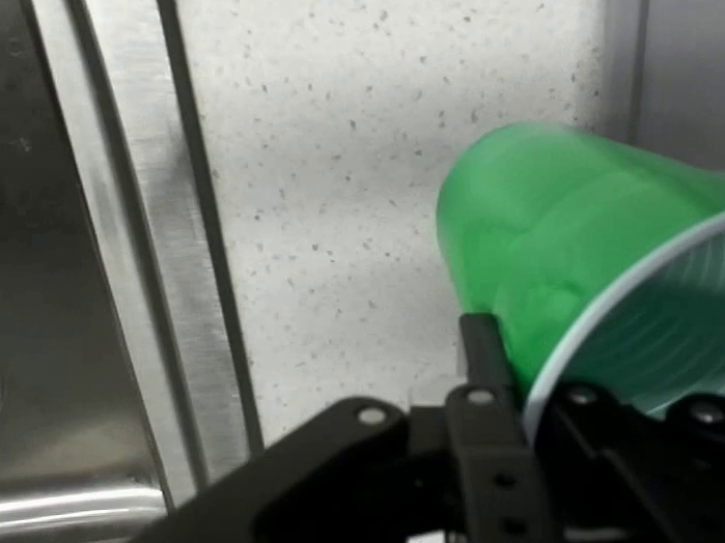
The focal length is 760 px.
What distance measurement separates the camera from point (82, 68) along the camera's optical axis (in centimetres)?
27.8

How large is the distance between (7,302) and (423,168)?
0.288 metres

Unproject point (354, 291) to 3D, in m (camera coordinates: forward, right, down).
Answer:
(0.328, -0.004, 0.009)

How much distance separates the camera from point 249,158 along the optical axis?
29.8 centimetres

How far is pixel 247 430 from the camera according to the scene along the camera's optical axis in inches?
14.05

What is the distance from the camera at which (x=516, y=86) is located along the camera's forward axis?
0.296m

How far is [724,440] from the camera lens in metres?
0.117

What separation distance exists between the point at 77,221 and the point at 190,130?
0.573 ft

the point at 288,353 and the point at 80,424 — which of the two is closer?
the point at 288,353

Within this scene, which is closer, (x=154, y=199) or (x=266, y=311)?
(x=154, y=199)

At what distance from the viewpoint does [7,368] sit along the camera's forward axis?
1.572ft

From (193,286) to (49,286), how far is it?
179 millimetres

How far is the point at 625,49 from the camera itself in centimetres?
28.2

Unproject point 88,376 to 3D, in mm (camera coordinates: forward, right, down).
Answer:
(478, -174, 67)

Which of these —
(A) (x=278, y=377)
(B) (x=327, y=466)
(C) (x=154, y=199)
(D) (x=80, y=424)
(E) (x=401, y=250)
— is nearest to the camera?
(B) (x=327, y=466)

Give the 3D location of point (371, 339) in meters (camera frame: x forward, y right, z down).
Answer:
(0.340, 0.004, 0.031)

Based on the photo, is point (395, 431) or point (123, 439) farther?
point (123, 439)

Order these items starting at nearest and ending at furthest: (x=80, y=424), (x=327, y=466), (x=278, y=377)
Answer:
(x=327, y=466)
(x=278, y=377)
(x=80, y=424)

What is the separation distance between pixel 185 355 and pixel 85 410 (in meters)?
0.195

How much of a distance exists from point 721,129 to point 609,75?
0.188 ft

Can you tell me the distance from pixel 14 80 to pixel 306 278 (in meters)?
0.203

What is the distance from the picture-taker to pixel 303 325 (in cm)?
33.3

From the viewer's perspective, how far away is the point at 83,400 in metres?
0.485
